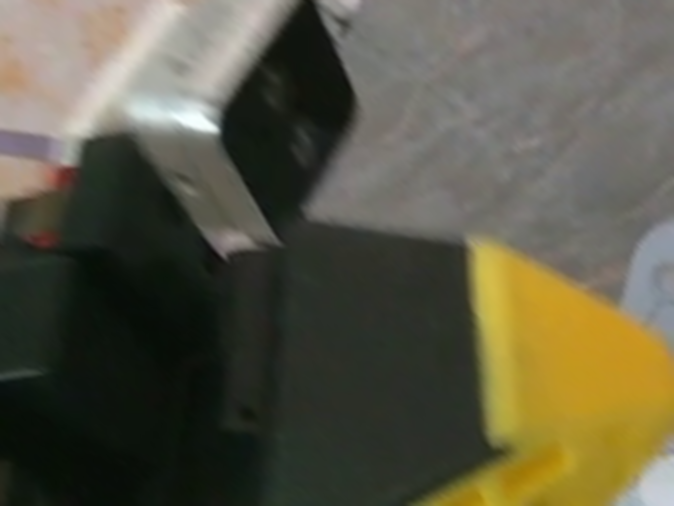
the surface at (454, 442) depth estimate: 14 centimetres
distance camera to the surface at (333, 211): 74 centimetres
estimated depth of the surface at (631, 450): 16 centimetres
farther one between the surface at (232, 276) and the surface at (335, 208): the surface at (335, 208)
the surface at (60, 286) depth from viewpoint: 15 centimetres
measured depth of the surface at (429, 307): 16 centimetres
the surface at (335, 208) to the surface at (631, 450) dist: 58 centimetres
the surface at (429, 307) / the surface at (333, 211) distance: 59 centimetres
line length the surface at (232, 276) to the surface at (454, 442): 5 centimetres
